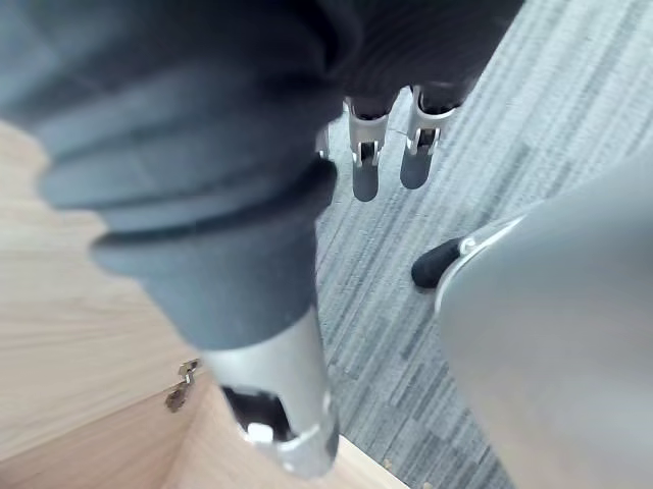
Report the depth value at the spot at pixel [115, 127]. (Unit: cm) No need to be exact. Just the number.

4

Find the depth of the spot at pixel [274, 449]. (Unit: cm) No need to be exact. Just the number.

8

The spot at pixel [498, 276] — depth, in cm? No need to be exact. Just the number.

15

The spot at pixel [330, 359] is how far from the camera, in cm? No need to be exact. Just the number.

66

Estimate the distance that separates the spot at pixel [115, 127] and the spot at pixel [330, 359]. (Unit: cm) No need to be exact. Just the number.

67

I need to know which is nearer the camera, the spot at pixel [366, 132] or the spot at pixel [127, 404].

spot at pixel [366, 132]

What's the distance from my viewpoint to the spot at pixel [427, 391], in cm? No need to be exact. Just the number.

59

